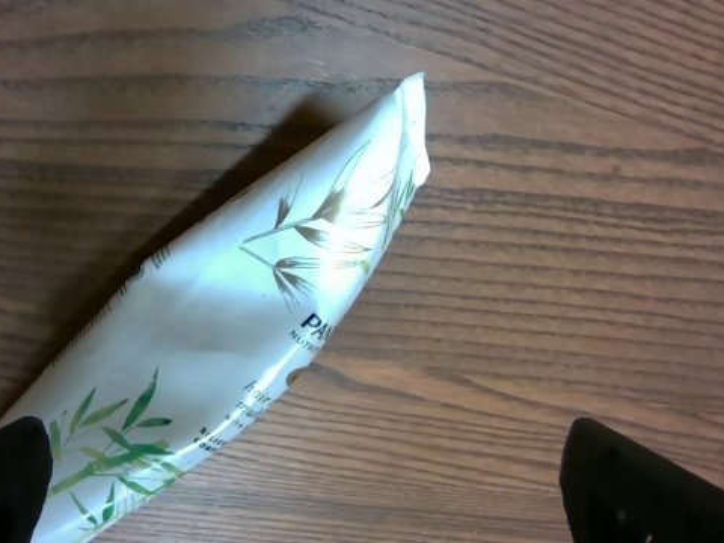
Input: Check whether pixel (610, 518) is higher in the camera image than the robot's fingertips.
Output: no
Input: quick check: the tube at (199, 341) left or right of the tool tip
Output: left
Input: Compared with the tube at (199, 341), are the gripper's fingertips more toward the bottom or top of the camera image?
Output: bottom
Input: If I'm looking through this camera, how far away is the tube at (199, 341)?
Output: 0.147 m
